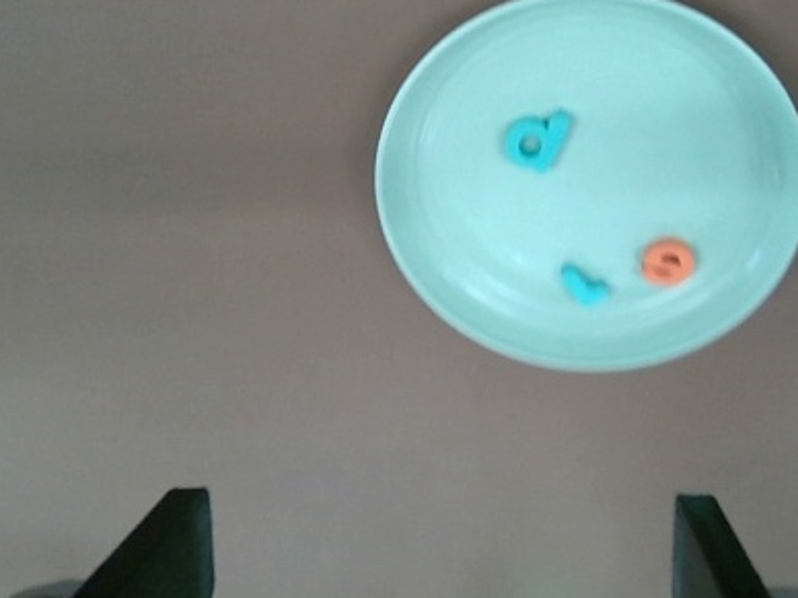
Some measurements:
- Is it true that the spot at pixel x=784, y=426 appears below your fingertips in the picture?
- No.
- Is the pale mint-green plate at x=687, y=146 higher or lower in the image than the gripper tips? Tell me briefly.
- The pale mint-green plate at x=687, y=146 is higher in the image.
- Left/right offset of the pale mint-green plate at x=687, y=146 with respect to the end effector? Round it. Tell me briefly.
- Should be 10 centimetres to the right.
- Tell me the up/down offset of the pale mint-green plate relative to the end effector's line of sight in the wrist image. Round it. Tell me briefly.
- 7 centimetres up relative to the gripper axis.
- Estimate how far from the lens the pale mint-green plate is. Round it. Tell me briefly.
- I'd estimate 37 centimetres.
